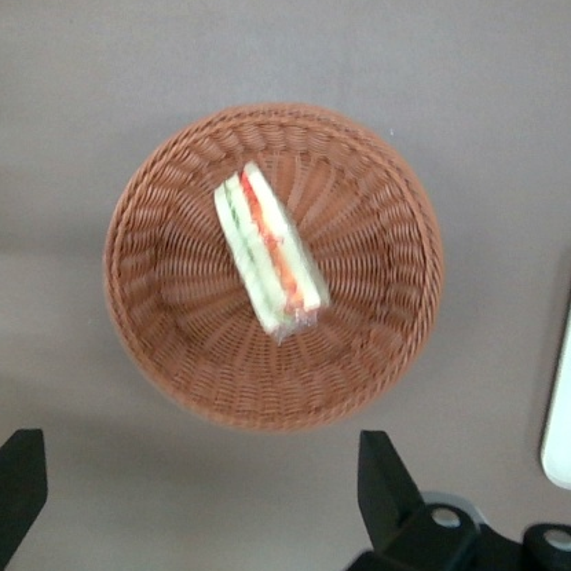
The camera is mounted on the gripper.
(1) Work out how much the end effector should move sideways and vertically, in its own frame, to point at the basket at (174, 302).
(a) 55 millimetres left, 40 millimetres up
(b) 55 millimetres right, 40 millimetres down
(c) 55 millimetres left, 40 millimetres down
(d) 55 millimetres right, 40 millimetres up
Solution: (c)
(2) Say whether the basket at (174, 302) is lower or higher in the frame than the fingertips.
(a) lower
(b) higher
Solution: (b)
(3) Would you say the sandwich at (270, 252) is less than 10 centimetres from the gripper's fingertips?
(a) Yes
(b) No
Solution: (b)
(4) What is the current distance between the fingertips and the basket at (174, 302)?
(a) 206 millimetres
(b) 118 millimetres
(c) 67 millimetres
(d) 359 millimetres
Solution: (d)
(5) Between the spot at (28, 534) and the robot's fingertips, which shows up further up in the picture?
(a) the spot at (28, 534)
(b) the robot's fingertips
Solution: (b)
